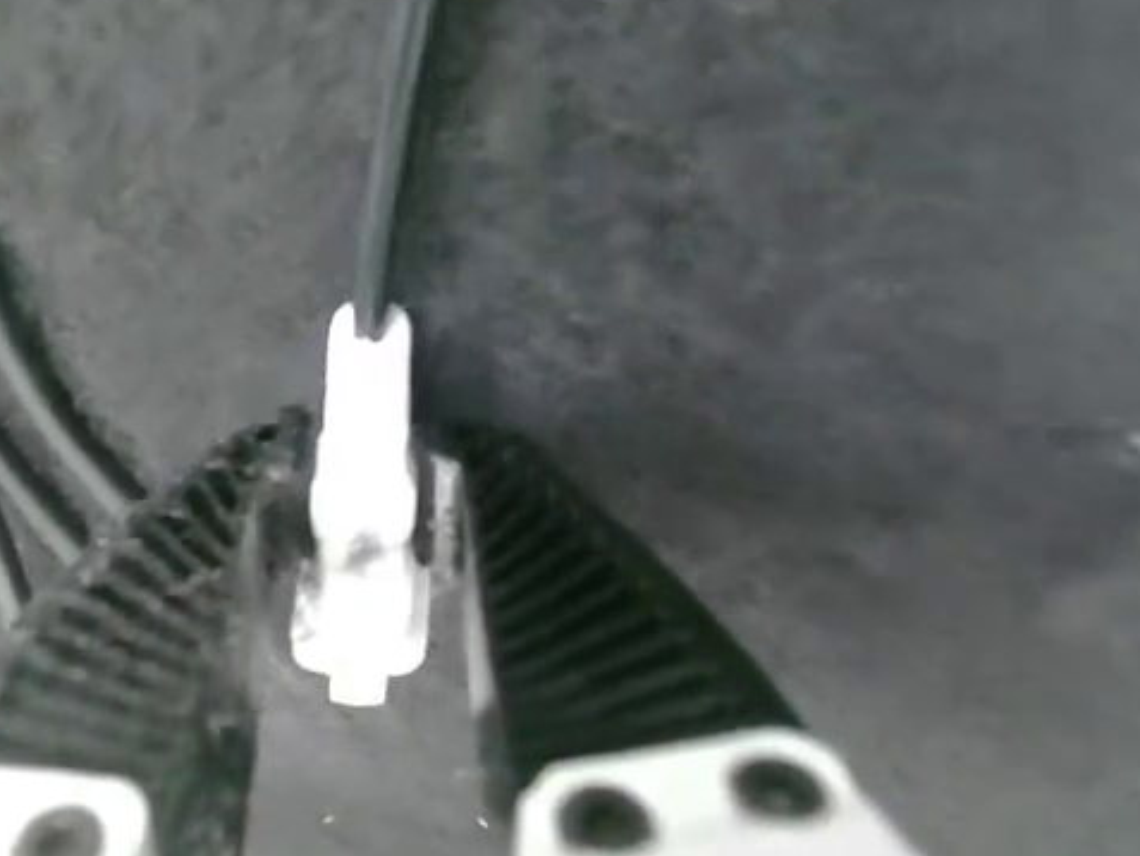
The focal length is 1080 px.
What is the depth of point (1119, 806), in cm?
12.4
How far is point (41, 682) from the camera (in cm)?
8.9
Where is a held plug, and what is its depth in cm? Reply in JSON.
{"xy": [357, 608], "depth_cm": 11.9}
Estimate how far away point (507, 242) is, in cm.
9.9
